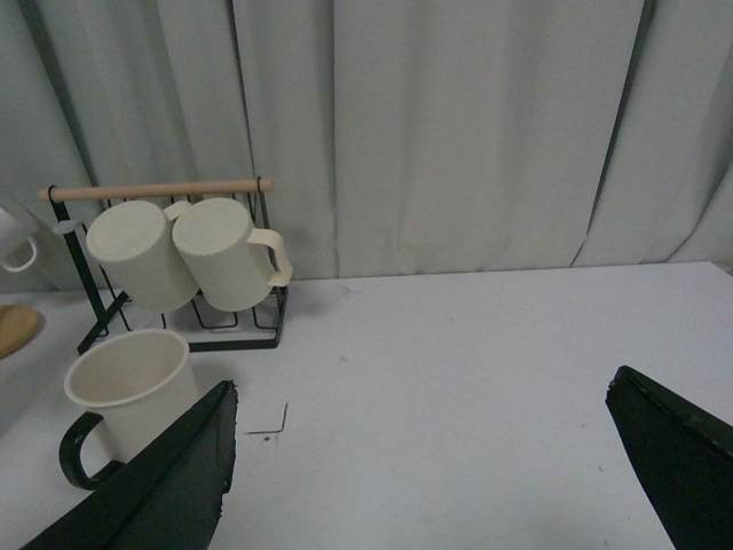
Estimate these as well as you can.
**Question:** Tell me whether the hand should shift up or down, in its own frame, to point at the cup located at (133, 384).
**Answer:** Down.

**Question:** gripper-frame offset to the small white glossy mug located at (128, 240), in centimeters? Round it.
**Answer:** 23 centimeters left, 11 centimeters down and 31 centimeters forward.

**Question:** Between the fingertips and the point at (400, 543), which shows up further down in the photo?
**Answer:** The point at (400, 543).

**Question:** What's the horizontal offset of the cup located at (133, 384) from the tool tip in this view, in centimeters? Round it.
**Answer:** 22 centimeters left.

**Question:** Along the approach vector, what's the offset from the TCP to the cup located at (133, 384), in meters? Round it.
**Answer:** Approx. 0.24 meters.

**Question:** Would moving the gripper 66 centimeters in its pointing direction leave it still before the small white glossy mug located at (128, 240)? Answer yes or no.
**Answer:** No.

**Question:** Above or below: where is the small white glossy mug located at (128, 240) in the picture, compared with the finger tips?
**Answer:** Above.

